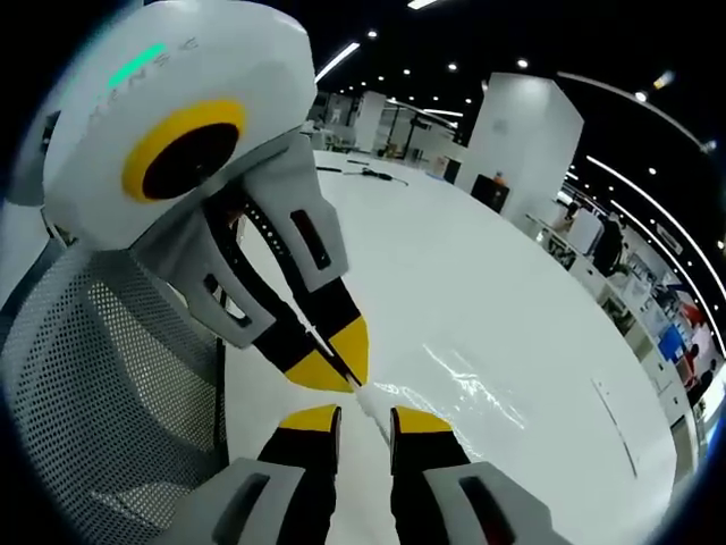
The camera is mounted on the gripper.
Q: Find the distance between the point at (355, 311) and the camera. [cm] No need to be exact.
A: ~12 cm
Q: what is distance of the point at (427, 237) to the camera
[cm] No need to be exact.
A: ~54 cm
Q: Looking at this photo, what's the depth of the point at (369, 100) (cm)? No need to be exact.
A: ~389 cm
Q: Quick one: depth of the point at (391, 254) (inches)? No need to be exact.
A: ~17 in
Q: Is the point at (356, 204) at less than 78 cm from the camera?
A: yes
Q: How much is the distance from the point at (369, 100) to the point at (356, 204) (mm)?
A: ~4957 mm
